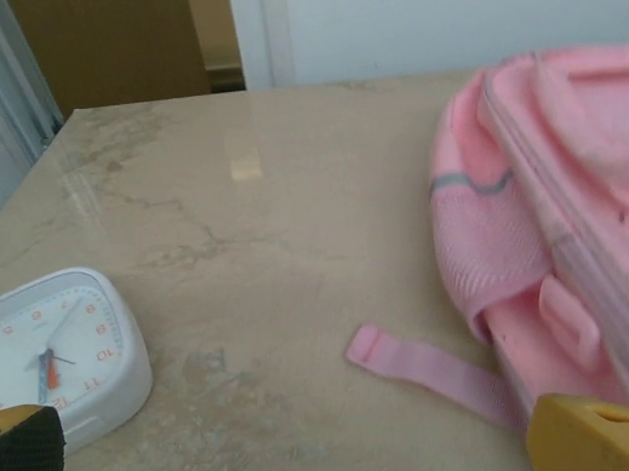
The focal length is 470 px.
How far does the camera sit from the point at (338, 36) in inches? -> Around 22.2 inches.
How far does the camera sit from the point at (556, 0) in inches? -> Around 20.8 inches.
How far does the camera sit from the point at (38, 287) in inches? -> Around 10.1 inches.
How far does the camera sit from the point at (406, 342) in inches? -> Around 10.5 inches.
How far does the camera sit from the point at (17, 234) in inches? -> Around 14.7 inches.
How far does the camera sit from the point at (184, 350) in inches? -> Around 10.8 inches.
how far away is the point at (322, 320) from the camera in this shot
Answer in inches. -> Around 11.1 inches.
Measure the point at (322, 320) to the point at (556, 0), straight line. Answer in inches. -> Around 18.4 inches.
